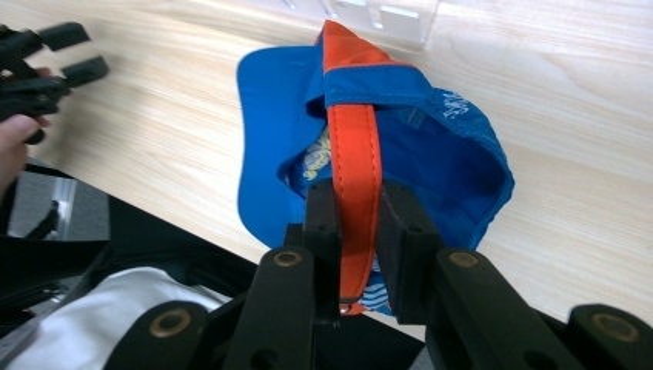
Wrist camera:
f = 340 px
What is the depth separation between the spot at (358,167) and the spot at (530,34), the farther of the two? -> 5.6 inches
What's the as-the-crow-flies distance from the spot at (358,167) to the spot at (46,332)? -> 16.2 inches
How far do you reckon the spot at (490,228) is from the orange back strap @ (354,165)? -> 8.4 inches
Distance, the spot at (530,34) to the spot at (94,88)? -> 18.0 inches
